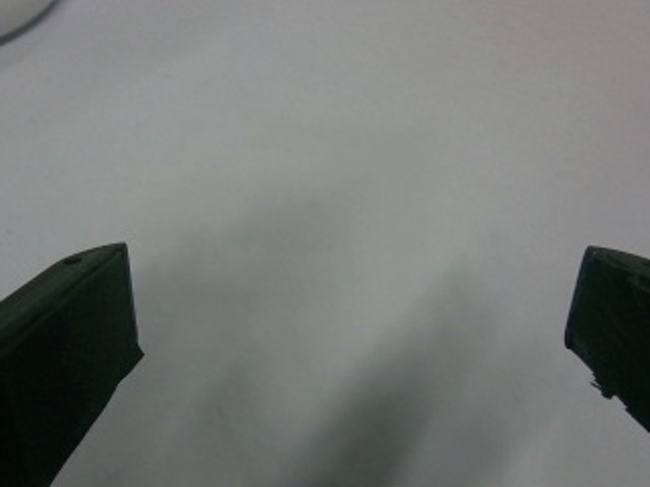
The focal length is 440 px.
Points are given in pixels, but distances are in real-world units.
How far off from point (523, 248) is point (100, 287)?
0.454 feet

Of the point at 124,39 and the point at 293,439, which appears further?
the point at 124,39

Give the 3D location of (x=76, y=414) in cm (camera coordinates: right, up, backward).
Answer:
(-4.0, -2.7, -6.8)

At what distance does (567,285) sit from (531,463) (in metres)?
0.06

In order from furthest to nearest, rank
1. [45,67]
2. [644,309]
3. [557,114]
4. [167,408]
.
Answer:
[557,114] > [45,67] > [167,408] > [644,309]

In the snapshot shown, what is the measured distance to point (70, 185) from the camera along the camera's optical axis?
5.88 inches

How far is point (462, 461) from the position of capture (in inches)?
4.92

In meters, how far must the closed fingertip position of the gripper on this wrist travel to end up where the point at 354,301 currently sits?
0.03

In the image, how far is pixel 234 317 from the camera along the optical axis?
0.14 metres

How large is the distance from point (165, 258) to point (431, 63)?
143mm

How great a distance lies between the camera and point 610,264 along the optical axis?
80 millimetres

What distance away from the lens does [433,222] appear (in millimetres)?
160

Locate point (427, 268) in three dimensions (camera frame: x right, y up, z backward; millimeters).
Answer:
(35, -9, -151)

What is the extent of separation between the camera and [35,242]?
138mm

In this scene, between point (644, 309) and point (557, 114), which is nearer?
point (644, 309)

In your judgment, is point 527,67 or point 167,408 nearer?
point 167,408

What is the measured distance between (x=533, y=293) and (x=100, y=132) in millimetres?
165

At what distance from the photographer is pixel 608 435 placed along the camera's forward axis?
0.13 m

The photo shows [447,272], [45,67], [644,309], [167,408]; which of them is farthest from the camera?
[45,67]

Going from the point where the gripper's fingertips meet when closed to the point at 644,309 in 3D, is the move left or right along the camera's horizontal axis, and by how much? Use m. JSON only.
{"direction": "right", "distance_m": 0.046}

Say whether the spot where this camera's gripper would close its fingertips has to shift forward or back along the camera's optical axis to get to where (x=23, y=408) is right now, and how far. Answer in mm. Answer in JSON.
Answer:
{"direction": "back", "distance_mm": 56}

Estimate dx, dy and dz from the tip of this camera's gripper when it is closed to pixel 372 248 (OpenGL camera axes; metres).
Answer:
(0.011, 0.006, -0.039)

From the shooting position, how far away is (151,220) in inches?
5.80

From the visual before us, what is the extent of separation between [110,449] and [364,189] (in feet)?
0.38

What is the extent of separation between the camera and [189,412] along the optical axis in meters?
0.12

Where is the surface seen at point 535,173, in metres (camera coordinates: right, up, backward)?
(0.083, 0.028, -0.176)

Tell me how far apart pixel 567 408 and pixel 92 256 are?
13.8cm
